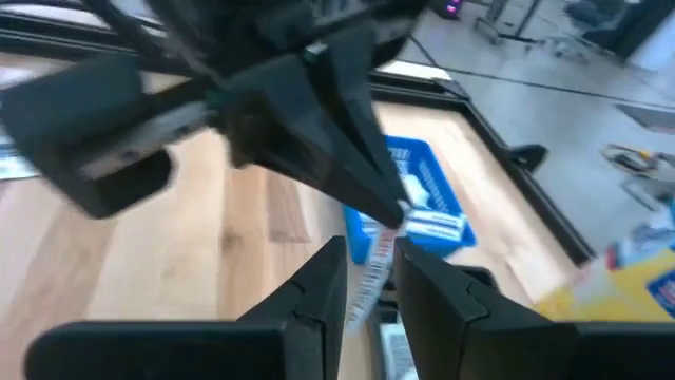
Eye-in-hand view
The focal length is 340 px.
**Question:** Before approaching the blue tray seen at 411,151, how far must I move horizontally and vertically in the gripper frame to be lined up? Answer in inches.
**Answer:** 3.0 in to the right, 1.7 in down

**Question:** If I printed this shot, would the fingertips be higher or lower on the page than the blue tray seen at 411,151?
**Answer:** lower

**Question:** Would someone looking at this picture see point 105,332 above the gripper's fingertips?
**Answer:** no

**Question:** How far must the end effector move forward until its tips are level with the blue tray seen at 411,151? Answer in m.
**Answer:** ~0.304 m

